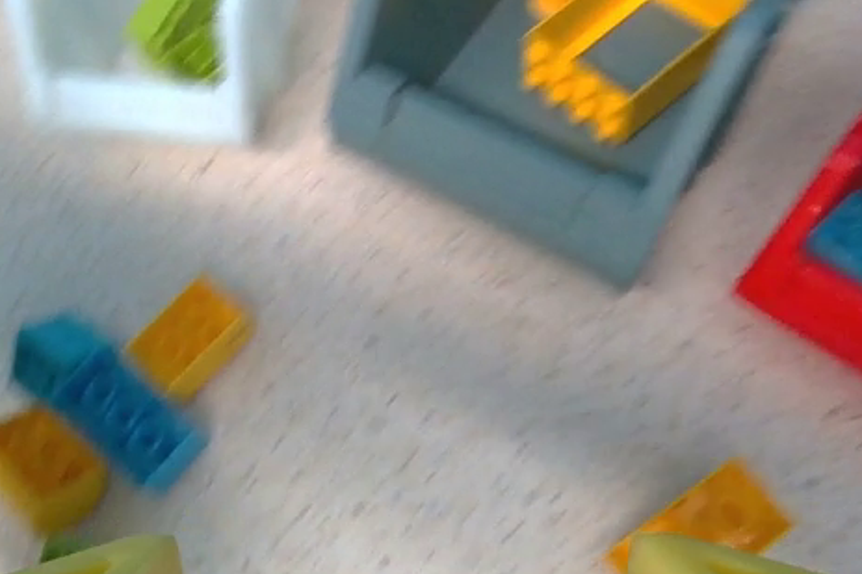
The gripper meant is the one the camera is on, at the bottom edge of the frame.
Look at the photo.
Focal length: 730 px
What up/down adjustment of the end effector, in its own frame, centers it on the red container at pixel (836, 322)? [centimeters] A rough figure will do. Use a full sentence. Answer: The TCP, moving up or down in the gripper's frame to center on the red container at pixel (836, 322), needs to go 6 centimeters down.
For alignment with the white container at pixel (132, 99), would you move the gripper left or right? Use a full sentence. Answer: The white container at pixel (132, 99) is positioned to the gripper's left.
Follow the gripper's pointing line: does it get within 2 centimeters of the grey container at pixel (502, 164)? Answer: no
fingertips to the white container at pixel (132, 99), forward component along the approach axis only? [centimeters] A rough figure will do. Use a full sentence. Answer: Along the tool axis, the white container at pixel (132, 99) sits beyond the tool tip by 29 centimeters.
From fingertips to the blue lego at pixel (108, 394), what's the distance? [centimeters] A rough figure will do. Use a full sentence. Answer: Right now, the blue lego at pixel (108, 394) is 26 centimeters from the gripper tips.
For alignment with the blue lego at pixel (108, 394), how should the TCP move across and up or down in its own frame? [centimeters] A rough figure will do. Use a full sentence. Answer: To center the blue lego at pixel (108, 394) on the tool axis, the gripper moves 13 centimeters left and 11 centimeters down.
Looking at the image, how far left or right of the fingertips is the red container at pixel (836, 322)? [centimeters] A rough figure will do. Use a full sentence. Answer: The side offset from the fingertips to the red container at pixel (836, 322) works out to 17 centimeters right.
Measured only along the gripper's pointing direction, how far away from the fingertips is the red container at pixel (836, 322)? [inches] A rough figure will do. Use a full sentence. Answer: Moving straight along its axis, the tool tip reaches the level of the red container at pixel (836, 322) after 7 inches.
